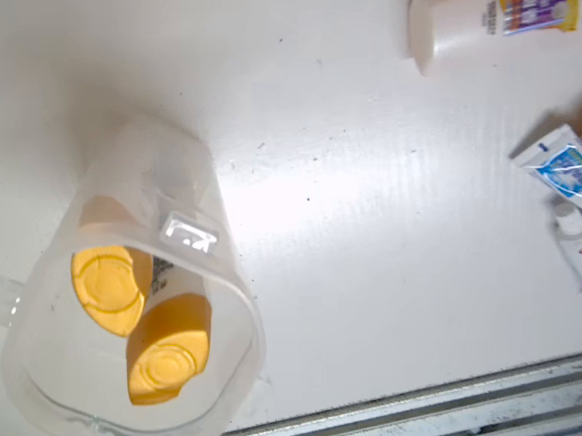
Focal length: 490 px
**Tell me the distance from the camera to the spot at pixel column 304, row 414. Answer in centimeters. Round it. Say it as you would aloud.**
Thirty-five centimetres.

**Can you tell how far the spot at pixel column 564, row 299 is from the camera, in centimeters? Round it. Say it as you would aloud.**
Thirty-five centimetres.

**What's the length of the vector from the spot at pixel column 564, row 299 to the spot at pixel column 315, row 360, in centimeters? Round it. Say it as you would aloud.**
Sixteen centimetres.

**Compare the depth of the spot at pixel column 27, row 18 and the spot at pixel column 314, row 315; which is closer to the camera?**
The spot at pixel column 27, row 18.

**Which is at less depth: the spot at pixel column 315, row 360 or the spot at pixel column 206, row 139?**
The spot at pixel column 206, row 139.

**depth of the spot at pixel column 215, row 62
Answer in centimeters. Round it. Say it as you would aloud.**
Twenty-four centimetres.

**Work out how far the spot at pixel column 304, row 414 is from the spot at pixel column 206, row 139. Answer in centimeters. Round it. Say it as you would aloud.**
Twenty centimetres.

